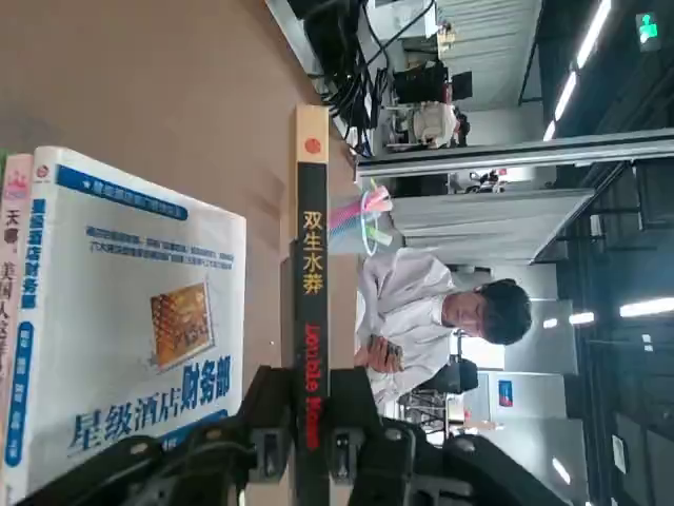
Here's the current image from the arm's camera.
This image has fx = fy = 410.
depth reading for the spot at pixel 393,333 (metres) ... 1.353
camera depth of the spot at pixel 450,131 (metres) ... 4.959
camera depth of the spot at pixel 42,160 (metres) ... 0.182
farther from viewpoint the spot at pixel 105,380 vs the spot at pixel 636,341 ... spot at pixel 636,341
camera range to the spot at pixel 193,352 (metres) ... 0.271
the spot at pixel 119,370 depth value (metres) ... 0.213
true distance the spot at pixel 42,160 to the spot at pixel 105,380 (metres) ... 0.109
